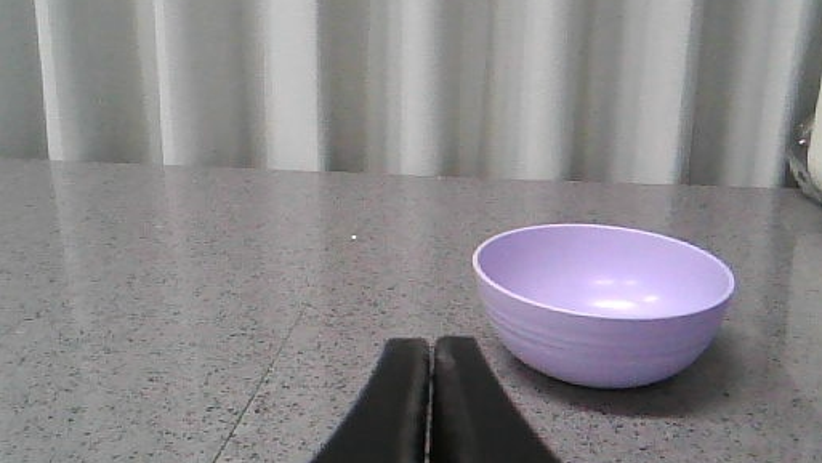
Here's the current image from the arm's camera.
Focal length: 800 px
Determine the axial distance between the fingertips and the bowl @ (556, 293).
31.7 centimetres
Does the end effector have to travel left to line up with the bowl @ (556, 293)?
Nope
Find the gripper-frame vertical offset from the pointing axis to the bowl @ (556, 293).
Down 15.2 centimetres
